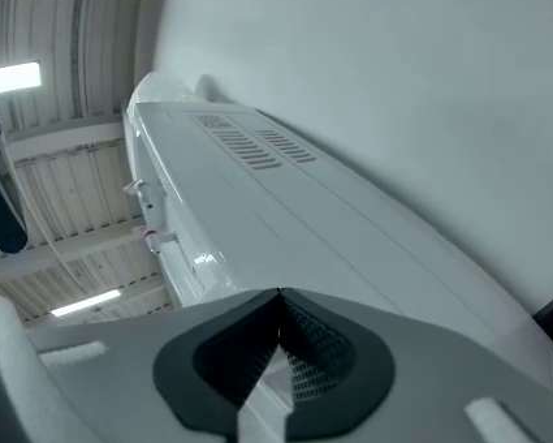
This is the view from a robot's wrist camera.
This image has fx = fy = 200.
The depth of pixel x=182, y=201 is 156 millimeters.
Along the camera's viewing axis, pixel x=245, y=111 is 397 millimeters out.
The vector from pixel x=341, y=95 to pixel x=245, y=111 has a length of 217 millimeters.
Pixel x=341, y=95 is at a depth of 285 millimeters.
The range from the camera to pixel x=201, y=55 is 557 millimeters.
From the viewpoint of this photo, pixel x=159, y=54 is 897 millimeters away.
Seen from the camera, pixel x=139, y=270 lies at a depth of 3260 millimeters.
The distance from the camera to pixel x=135, y=293 is 3315 millimeters.
